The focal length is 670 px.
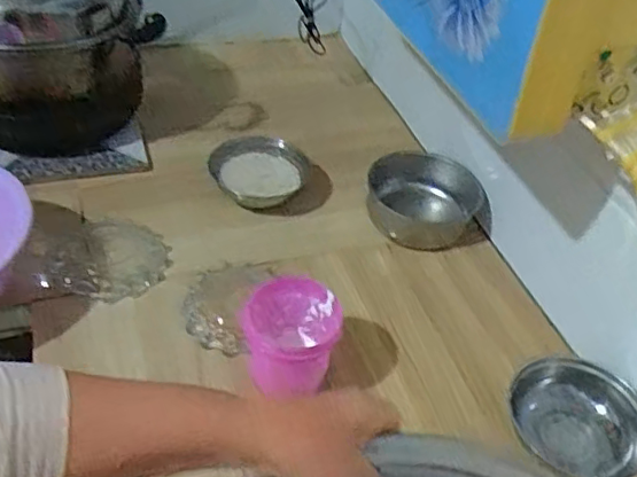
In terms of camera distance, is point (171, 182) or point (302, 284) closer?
point (302, 284)

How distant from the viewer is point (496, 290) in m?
0.897

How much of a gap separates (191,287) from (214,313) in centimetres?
5.3

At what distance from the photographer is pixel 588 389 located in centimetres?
71.0

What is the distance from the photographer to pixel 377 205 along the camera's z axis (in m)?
0.843

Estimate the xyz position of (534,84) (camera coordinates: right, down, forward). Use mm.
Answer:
(169, -121, 529)

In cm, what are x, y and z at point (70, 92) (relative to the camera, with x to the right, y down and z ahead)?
(-32.6, -19.3, 88.6)

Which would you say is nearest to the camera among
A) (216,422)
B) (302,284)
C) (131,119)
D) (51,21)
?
(216,422)

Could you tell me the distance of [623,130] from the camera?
0.556 meters

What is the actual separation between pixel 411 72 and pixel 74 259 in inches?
28.00

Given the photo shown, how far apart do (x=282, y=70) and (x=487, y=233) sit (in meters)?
0.595

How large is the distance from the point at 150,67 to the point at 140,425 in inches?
36.62

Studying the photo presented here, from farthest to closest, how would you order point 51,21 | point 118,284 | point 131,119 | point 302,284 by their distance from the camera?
1. point 131,119
2. point 51,21
3. point 118,284
4. point 302,284

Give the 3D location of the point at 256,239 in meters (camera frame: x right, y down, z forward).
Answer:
(-0.080, 0.001, 0.873)

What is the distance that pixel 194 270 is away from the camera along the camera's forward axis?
0.829m

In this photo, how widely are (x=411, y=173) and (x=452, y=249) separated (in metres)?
0.133

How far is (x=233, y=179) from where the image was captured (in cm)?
90.6

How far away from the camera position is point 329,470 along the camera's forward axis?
381 mm

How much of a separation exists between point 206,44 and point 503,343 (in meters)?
0.746

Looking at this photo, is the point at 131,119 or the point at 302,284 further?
the point at 131,119

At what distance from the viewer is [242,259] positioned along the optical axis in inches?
33.67

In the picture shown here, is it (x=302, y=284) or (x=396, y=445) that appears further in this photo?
(x=302, y=284)

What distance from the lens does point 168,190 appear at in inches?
35.74
